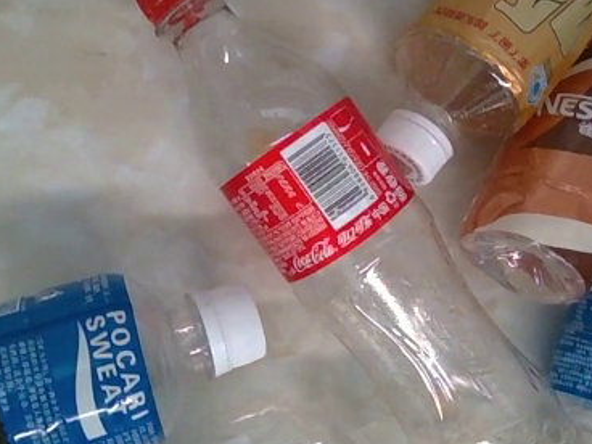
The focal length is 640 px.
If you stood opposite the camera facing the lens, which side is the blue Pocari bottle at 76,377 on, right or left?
Right
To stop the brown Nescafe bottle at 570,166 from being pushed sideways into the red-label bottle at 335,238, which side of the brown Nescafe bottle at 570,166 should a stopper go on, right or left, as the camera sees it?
Left
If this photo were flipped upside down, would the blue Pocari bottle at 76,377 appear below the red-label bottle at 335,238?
No
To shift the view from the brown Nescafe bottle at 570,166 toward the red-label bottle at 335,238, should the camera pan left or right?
Left
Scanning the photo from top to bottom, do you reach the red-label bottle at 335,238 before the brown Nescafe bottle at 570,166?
No
